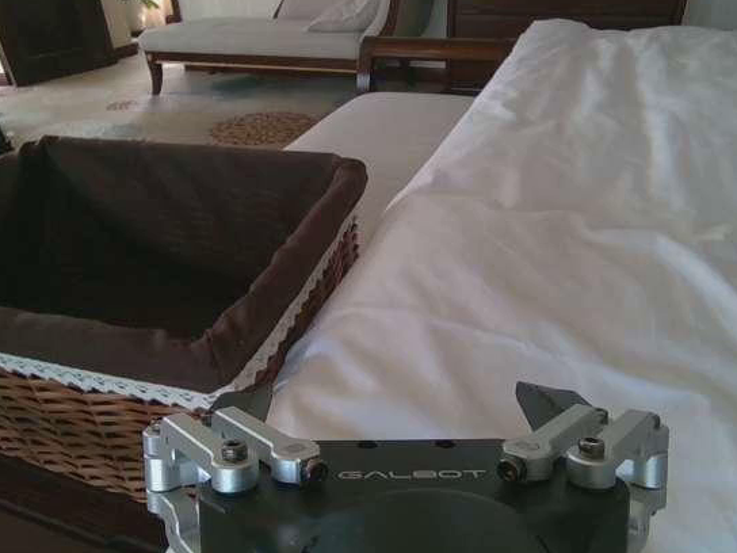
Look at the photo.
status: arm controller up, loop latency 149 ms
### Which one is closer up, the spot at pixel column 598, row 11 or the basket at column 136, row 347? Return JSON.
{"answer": "basket at column 136, row 347"}

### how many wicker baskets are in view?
Just one

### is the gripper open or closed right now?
The gripper is open, with its two fingers spread wide apart.

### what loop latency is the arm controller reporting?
The reported loop latency is 149 ms.

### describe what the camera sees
A Galbot gripper is in front of a bed with rumpled white bedding, with a brown-lined wicker basket on the left and a cushioned bench in the background.

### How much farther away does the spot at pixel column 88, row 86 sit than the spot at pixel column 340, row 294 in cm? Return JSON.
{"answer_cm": 307.5}

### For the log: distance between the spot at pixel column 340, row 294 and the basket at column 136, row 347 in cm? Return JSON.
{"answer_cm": 14.2}

